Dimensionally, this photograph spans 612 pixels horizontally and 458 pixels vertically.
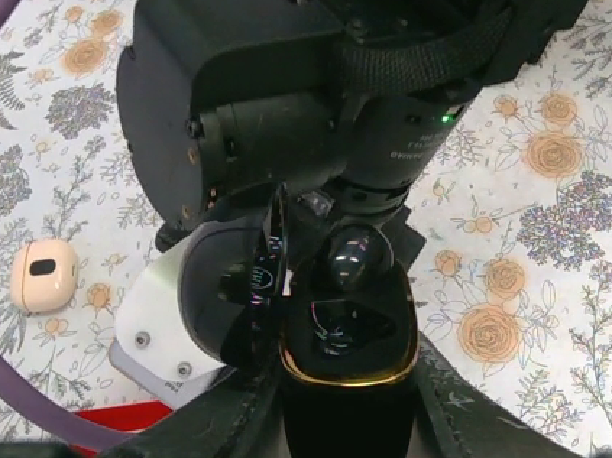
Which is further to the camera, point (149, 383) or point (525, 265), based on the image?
point (525, 265)

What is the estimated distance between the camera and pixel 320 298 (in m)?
0.116

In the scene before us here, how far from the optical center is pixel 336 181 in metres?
0.240

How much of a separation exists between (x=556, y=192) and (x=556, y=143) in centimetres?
4.2

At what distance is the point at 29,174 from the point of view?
20.79 inches

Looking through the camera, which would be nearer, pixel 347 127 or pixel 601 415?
pixel 347 127

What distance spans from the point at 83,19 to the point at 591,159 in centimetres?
46.5

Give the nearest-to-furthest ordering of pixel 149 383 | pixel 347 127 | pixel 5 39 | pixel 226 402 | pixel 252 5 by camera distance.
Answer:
pixel 226 402, pixel 252 5, pixel 347 127, pixel 149 383, pixel 5 39

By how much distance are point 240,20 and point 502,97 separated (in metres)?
0.358

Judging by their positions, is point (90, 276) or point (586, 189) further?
point (90, 276)

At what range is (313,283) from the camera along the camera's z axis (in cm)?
11.9

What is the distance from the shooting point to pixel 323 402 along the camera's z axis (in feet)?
0.350

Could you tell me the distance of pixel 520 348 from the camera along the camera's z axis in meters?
0.385

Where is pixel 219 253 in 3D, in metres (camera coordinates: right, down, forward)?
(-0.014, 0.004, 0.101)

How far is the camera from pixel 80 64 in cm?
57.7

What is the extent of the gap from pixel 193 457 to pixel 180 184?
4.67 inches

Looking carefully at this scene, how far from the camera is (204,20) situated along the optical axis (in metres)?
0.161

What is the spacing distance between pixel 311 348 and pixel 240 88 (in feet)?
0.279

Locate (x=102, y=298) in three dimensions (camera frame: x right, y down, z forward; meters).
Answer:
(-0.146, 0.051, 0.461)

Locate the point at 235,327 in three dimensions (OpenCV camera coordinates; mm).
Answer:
(-11, 15, 96)

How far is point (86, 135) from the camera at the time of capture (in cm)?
53.6

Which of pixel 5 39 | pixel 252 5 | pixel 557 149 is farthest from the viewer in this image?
pixel 5 39

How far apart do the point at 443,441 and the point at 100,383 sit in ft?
1.285
